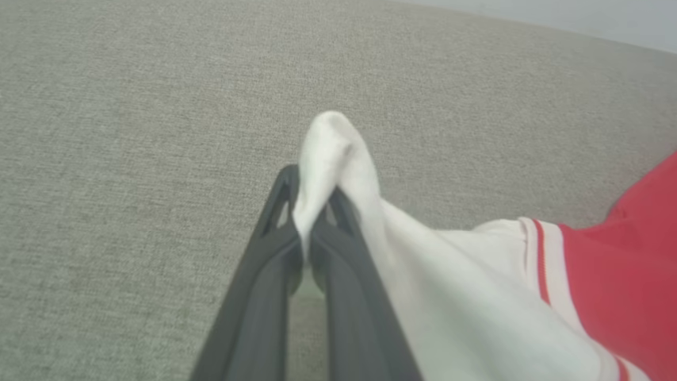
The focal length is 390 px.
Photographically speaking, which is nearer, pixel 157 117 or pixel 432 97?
pixel 157 117

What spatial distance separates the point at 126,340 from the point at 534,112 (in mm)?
273

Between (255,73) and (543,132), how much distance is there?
0.193 metres

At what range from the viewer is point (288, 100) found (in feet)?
0.770

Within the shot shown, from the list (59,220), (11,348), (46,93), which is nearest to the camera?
(11,348)

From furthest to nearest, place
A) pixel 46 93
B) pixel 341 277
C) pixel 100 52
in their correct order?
1. pixel 100 52
2. pixel 46 93
3. pixel 341 277

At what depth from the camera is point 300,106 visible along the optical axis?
232 millimetres

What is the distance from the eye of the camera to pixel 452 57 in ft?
1.010

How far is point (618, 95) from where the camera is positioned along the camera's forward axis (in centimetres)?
31.0

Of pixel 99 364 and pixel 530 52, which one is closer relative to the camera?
pixel 99 364

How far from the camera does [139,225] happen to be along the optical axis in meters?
0.168

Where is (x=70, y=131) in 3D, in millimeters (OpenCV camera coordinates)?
(-141, -31, 192)

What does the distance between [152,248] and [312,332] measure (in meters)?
0.075

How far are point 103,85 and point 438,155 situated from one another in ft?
0.664

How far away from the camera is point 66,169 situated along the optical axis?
0.178 meters

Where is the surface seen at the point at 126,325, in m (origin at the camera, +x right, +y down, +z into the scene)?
(-0.079, 0.050, 0.145)

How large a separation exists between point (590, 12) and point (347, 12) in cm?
48.6

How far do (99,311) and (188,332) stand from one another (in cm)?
3.5

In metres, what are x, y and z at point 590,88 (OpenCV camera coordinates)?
(0.204, -0.083, 0.311)

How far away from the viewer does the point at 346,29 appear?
31.3 centimetres

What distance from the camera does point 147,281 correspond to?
15.5 cm

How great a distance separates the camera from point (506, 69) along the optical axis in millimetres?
309

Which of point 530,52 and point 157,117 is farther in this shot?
point 530,52
